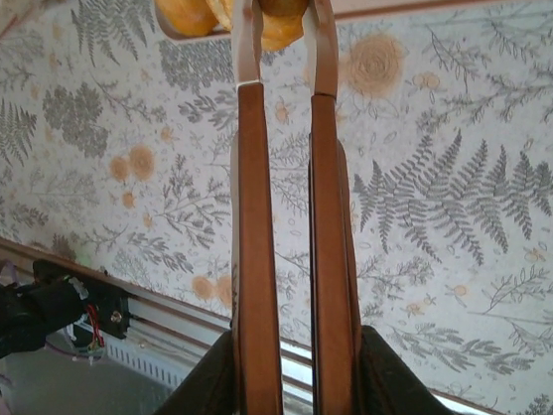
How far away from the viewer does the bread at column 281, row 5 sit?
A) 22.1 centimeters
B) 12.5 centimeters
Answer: B
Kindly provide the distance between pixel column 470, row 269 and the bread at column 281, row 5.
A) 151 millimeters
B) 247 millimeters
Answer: B
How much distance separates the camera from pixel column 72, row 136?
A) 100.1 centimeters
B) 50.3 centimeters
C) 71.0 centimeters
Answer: B
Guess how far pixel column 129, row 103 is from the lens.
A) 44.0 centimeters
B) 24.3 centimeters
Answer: A
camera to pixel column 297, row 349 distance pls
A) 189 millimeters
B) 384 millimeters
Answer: B
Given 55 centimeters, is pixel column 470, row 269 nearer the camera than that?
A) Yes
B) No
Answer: A
